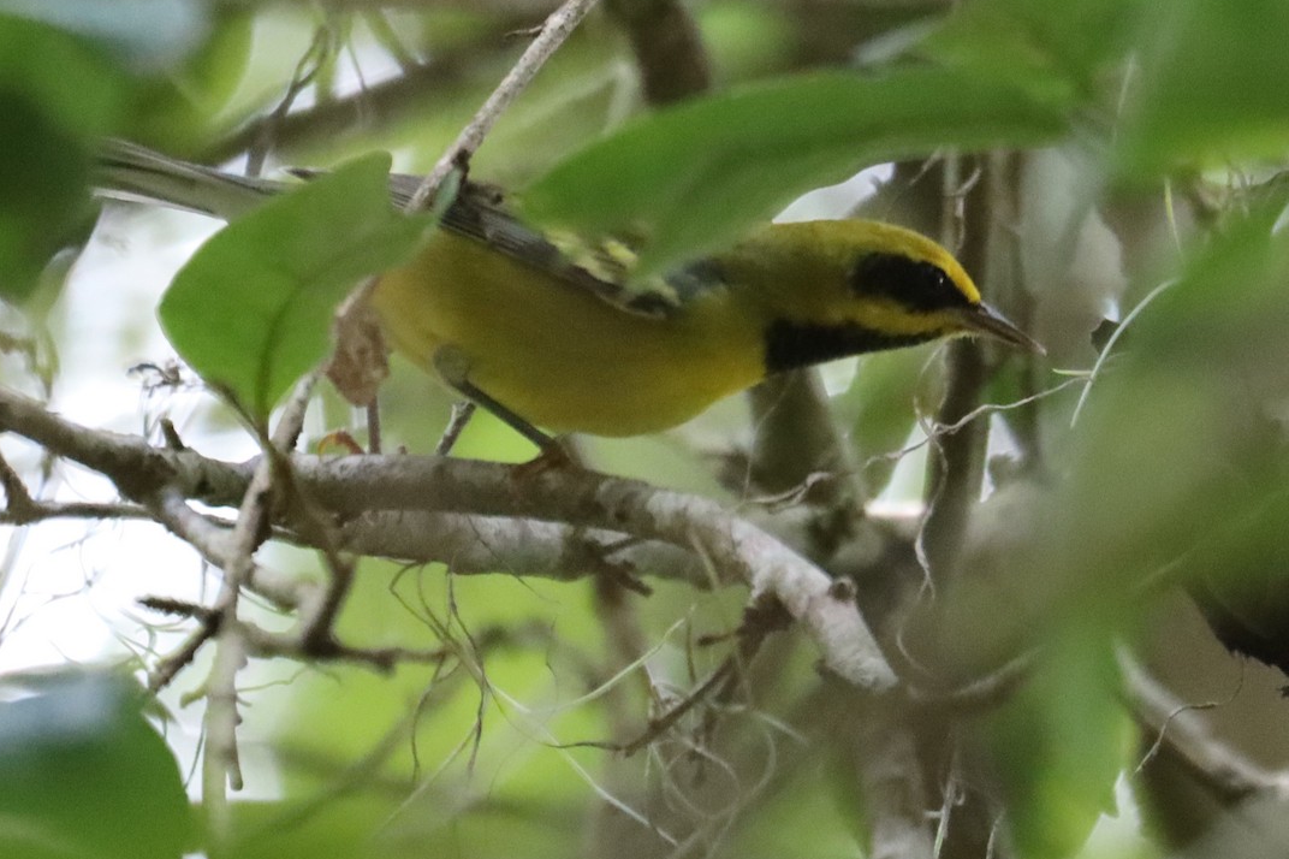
The bird at pixel (613, 325) appears at a camera distance of 28.4 centimetres.
A ruler laid along the bird at pixel (613, 325) would read about 11.8 centimetres.
